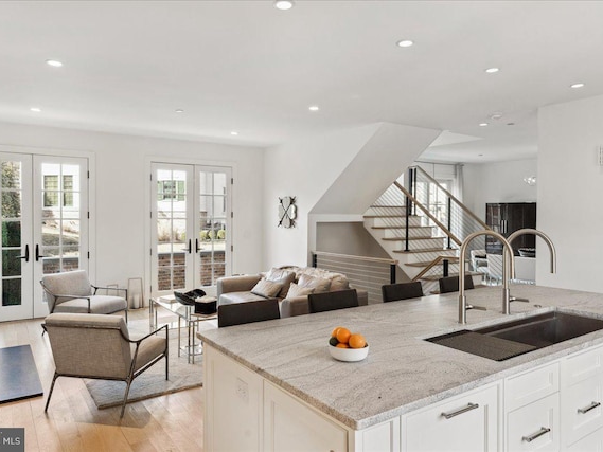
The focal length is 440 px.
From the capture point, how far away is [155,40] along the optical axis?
2980mm

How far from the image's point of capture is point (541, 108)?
4836 mm

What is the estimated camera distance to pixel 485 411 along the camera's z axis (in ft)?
5.45

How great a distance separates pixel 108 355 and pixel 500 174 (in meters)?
9.77

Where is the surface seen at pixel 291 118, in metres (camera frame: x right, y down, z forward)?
(-0.12, -1.33, 5.34)

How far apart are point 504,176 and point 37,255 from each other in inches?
379

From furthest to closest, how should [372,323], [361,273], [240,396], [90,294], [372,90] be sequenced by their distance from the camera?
1. [361,273]
2. [90,294]
3. [372,90]
4. [372,323]
5. [240,396]

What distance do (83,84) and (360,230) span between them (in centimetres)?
528

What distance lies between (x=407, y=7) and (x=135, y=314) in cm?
544

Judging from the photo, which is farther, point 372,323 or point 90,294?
point 90,294

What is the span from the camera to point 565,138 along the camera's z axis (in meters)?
4.63

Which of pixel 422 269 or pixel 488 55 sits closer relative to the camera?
pixel 488 55

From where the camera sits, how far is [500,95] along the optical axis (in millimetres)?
4389

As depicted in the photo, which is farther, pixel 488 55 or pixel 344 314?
pixel 488 55

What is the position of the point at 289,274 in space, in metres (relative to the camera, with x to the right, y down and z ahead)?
(-0.15, 0.62, 5.49)

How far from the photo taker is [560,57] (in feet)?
11.0

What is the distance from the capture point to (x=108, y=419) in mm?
3100

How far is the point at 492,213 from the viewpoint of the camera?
1023 centimetres

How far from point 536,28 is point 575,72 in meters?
1.15

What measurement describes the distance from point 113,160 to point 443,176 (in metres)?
7.46

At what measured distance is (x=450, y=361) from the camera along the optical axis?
1.81 metres

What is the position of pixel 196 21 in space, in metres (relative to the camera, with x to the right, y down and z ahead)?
(-0.66, -1.28, 2.71)

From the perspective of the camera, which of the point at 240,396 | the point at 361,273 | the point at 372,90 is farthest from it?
the point at 361,273
